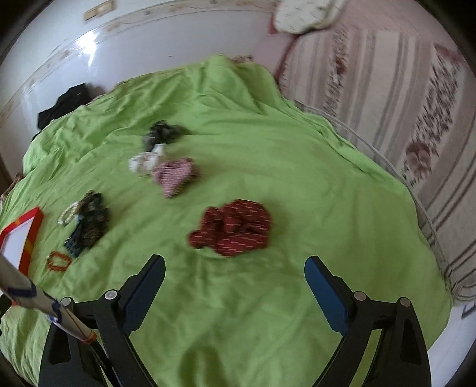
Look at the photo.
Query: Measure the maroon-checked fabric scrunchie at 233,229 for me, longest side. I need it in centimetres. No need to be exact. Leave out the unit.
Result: 10
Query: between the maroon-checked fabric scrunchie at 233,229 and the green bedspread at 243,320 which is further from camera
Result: maroon-checked fabric scrunchie
